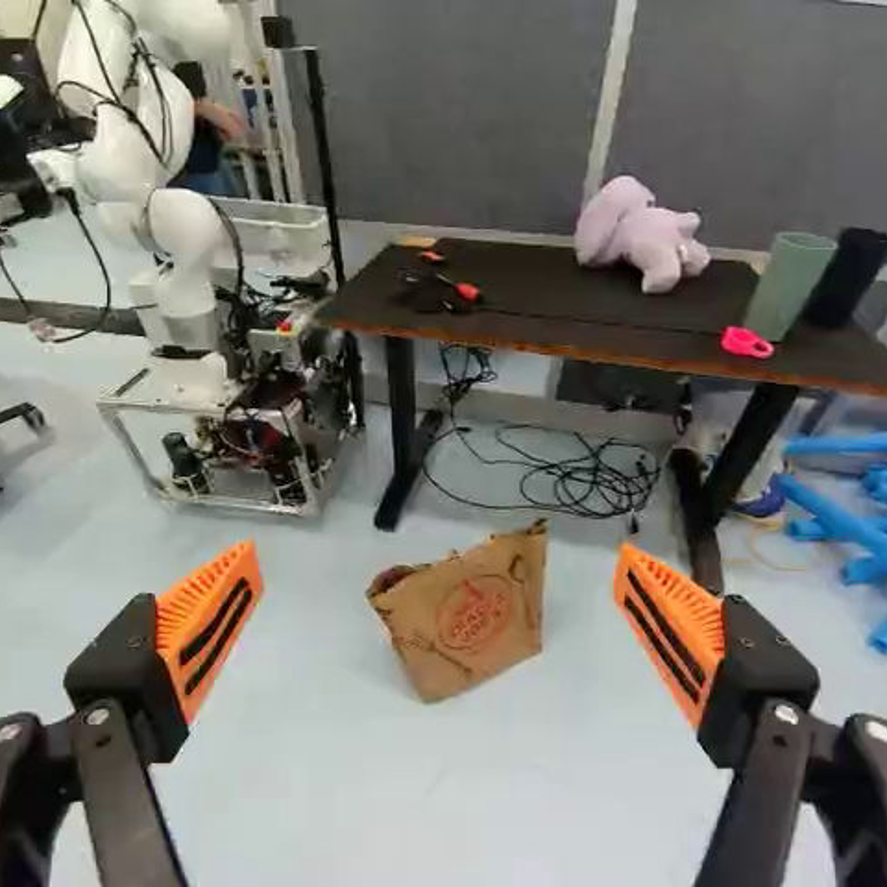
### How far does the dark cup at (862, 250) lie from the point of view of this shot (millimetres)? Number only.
755

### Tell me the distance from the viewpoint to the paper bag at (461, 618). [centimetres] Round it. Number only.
89

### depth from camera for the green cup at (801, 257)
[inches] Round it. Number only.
28

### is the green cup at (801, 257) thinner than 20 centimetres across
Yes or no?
yes

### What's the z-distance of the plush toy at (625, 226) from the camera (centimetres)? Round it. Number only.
99

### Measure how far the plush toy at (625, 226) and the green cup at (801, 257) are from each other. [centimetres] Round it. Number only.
39

